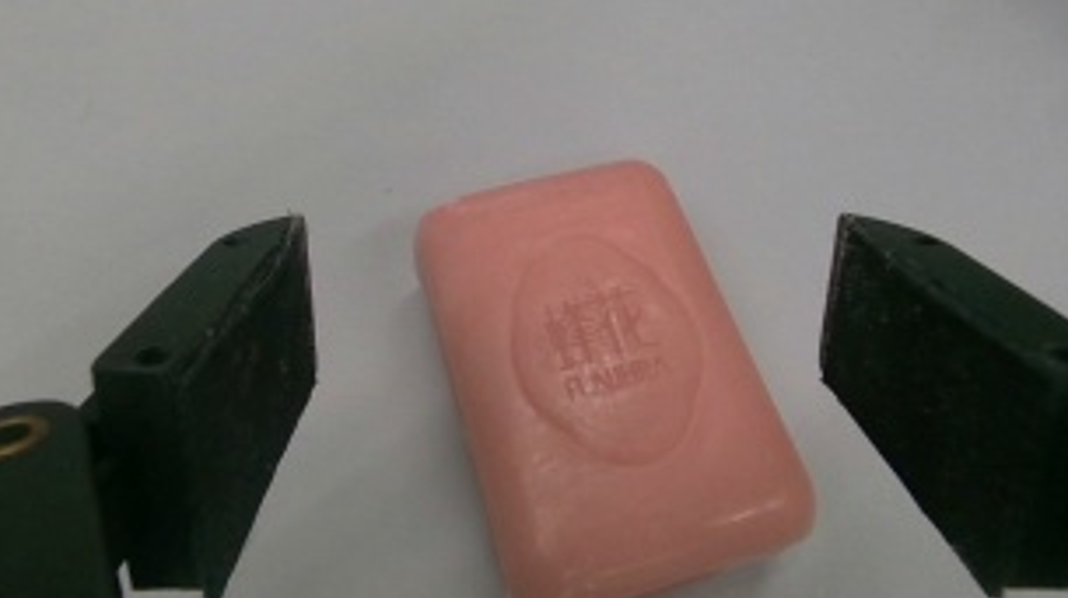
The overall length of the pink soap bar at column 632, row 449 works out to 7.4 cm.
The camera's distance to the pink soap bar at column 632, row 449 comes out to 12.3 cm.
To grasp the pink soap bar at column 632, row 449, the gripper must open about 5.0 cm.
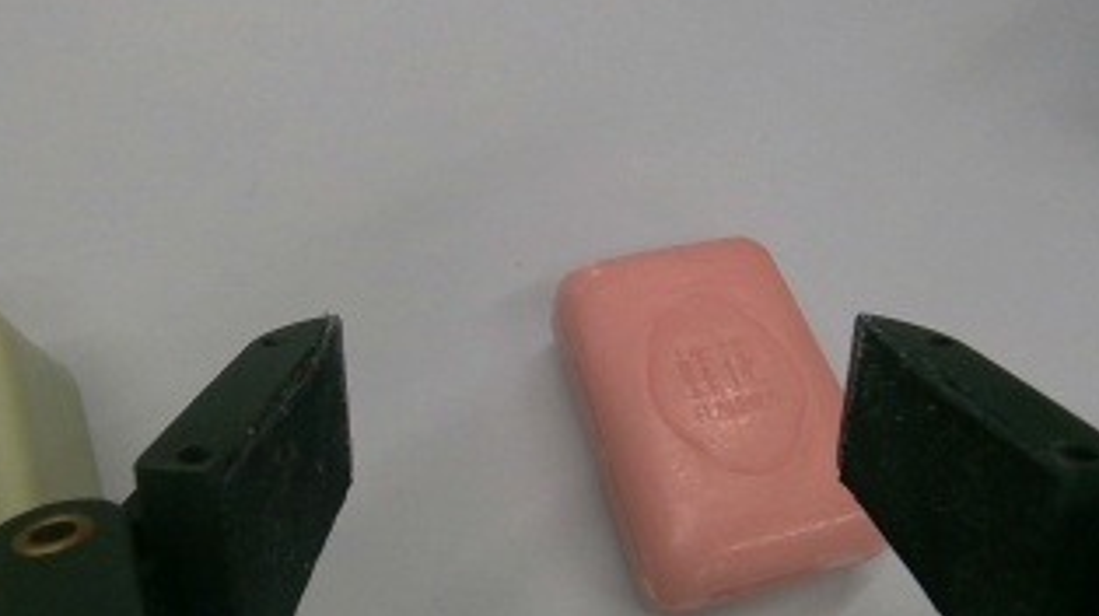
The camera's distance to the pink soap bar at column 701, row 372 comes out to 15.9 cm.
